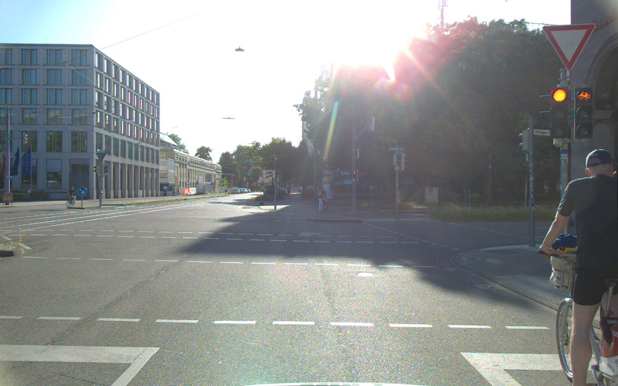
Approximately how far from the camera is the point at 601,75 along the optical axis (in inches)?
530

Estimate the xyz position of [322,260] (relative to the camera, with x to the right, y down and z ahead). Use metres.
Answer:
(0.20, 1.54, 11.96)

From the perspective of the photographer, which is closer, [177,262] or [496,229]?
[177,262]

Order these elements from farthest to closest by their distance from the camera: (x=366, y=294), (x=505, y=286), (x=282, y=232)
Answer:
(x=282, y=232), (x=505, y=286), (x=366, y=294)

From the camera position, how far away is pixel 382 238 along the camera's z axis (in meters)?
17.3

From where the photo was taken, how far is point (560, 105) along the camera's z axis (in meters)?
8.44

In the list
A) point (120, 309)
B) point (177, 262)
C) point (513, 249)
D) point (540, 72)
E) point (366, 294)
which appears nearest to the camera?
point (120, 309)

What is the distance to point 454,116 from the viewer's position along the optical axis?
41.3 meters

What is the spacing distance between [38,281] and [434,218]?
20021 millimetres

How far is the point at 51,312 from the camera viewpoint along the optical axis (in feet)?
21.3

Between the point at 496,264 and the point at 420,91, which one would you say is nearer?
the point at 496,264

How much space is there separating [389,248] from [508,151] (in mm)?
31974

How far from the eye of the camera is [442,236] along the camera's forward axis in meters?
18.0

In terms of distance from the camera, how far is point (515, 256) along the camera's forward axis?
12.3 meters

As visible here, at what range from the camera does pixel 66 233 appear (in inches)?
684

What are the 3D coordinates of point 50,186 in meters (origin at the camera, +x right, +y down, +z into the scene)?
(-38.02, -0.49, 74.96)

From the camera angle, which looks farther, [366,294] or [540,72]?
[540,72]

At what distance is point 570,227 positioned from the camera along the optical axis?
405cm

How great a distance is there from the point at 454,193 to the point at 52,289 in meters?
68.9

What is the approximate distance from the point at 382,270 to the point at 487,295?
2636 mm

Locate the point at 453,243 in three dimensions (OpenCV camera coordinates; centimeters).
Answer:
(432, 158, 1612)

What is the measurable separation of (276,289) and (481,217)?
18.3 meters

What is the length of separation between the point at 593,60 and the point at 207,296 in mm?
11654
